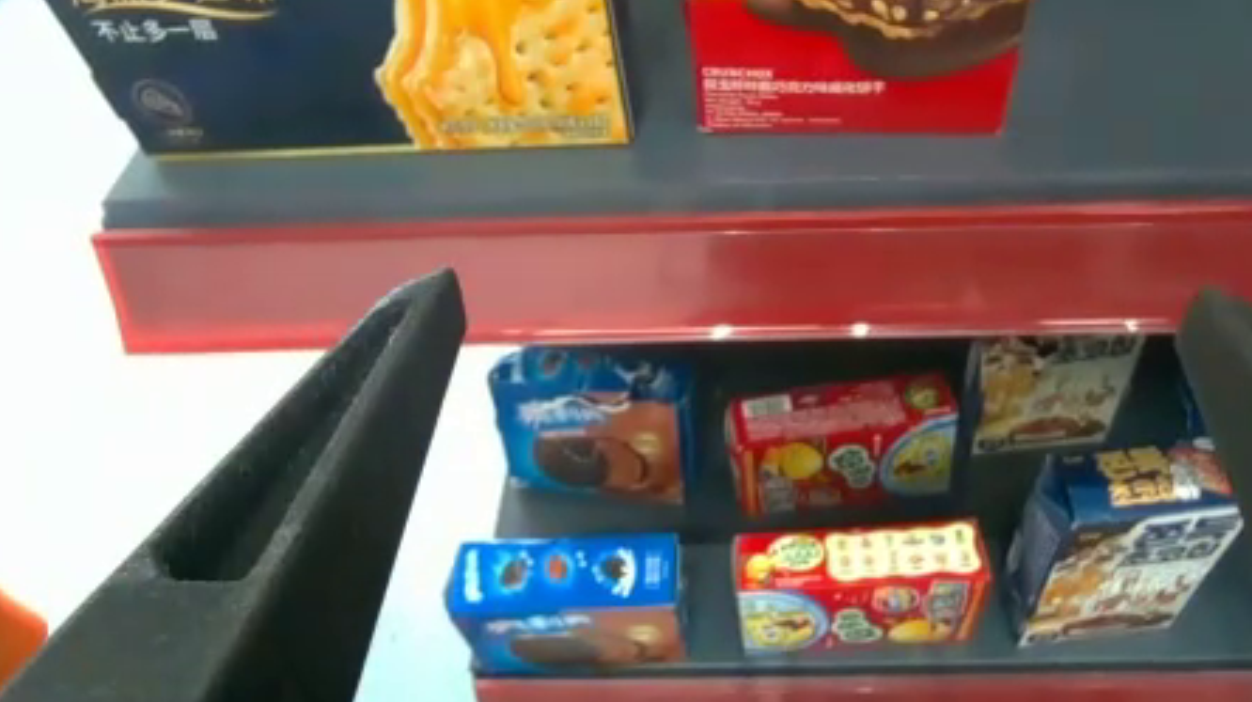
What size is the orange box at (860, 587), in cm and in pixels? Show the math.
Real size ≈ 14.5 cm
Edges: (736, 596), (992, 578)
Size in pixels = √((992 - 736)² + (596 - 578)²) = 257 px
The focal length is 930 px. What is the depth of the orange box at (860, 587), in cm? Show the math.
Depth = focal length × real size / size in pixels = 930 × 14.5 / 257 = 52.5 cm
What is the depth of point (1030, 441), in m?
0.621
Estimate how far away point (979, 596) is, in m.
0.530
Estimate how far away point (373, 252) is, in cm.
27.7
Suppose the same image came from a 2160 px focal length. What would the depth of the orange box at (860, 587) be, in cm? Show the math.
Depth = focal length × real size / size in pixels = 2160 × 14.5 / 257 = 121.9 cm
